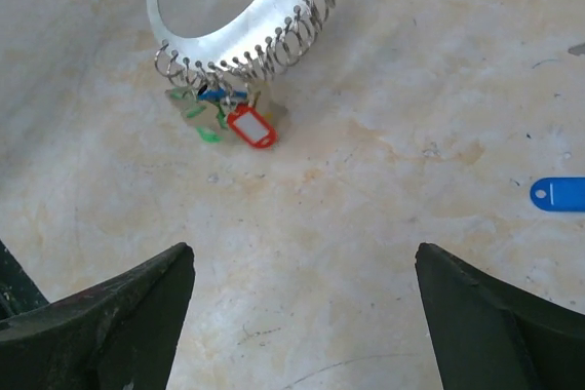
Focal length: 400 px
**Question:** In a Cartesian frame with y pointing up over the image, would subtracting the y of the red plastic tag at [246, 121] from the y of the small blue-capped key at [581, 194] give a positive or negative number? Return JSON.
**Answer:** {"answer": "negative"}

**Question:** Using screen coordinates where y increases downward, is the dy needed to move a cursor from the small blue-capped key at [581, 194] to the red plastic tag at [246, 121] negative or positive? Return JSON.
**Answer:** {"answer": "negative"}

**Question:** Suppose a straight sweep across the picture passes the red plastic tag at [246, 121] and then the small blue-capped key at [581, 194]. Does it end on the left or right side? Return JSON.
**Answer:** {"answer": "right"}

